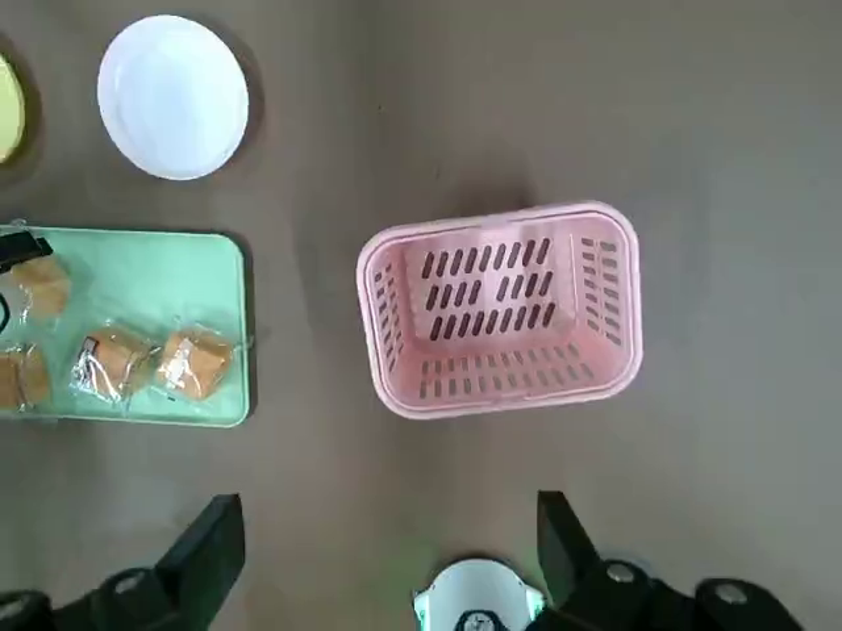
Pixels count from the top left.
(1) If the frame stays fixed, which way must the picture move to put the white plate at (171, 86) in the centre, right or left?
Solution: Right
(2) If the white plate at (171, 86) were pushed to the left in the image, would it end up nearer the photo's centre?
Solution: No
